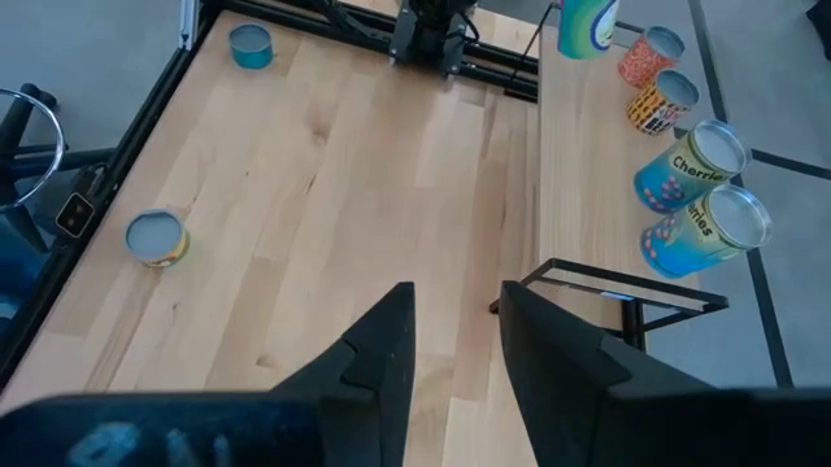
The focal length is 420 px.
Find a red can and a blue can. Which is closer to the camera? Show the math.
Red can: at (656, 52), depth ≈ 55.1 cm
Blue can: at (249, 38), depth ≈ 64.8 cm
Depths: 55.1 < 64.8
Closer: red can
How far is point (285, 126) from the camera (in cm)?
63.0
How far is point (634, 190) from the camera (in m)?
0.516
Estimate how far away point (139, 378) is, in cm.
45.7
